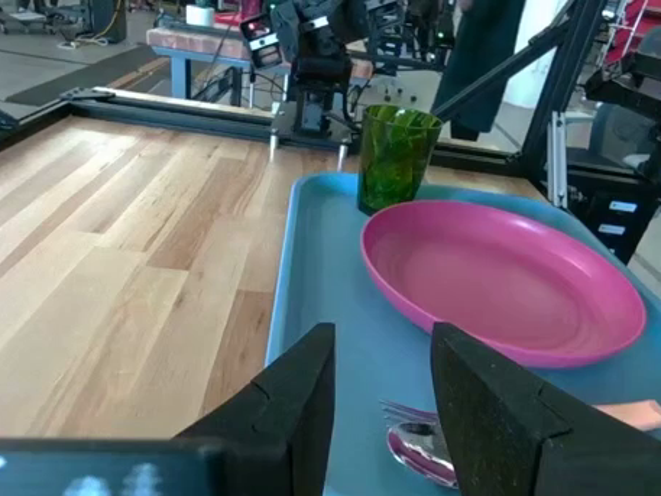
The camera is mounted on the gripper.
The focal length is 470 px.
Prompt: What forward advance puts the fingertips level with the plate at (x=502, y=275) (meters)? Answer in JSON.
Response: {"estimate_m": 0.337}

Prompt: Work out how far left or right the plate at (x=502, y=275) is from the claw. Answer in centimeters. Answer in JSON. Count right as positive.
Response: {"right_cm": 14.4}

